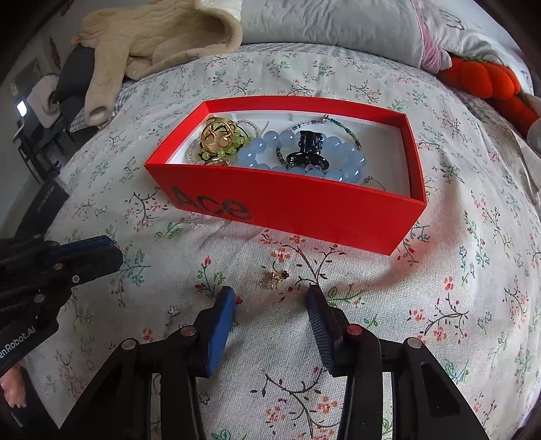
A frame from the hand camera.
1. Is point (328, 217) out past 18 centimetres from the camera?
No
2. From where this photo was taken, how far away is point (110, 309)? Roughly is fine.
About 12 centimetres from the camera.
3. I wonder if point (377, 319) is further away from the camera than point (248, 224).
No
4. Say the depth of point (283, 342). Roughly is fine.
10 centimetres from the camera.
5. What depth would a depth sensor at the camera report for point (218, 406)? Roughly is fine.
About 9 centimetres from the camera.
